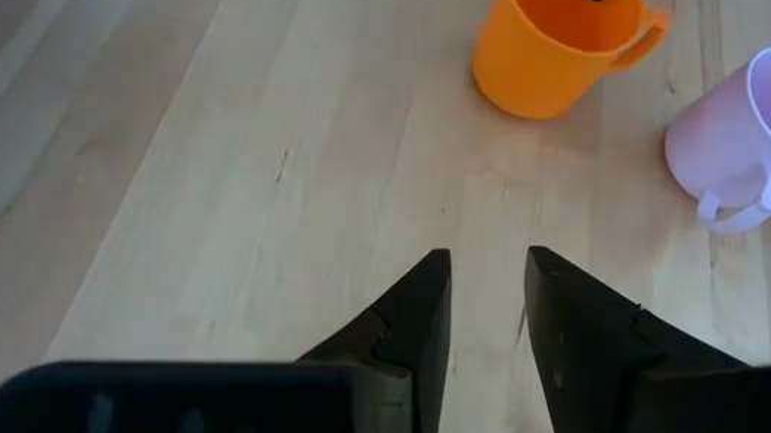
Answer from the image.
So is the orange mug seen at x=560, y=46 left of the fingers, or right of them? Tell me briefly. Right, no doubt.
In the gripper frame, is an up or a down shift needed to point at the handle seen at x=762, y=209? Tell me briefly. Move the gripper down.
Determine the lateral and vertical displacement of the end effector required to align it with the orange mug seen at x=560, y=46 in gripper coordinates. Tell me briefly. Move the gripper 5.4 cm right and 4.0 cm up.
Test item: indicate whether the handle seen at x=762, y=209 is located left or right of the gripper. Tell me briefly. Right, judging by the image.
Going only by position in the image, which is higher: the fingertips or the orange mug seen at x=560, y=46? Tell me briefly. In the image, the orange mug seen at x=560, y=46 appears higher than the fingertips.
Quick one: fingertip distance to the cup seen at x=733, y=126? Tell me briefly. 26.7 cm from the fingertips.
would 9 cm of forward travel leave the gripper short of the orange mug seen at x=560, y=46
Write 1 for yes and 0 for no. 1
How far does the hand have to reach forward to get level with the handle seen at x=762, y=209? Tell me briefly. 16.7 cm from the fingertips.
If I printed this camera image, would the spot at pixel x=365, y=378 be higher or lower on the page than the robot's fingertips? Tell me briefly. In the camera image, the spot at pixel x=365, y=378 appears lower than the robot's fingertips.
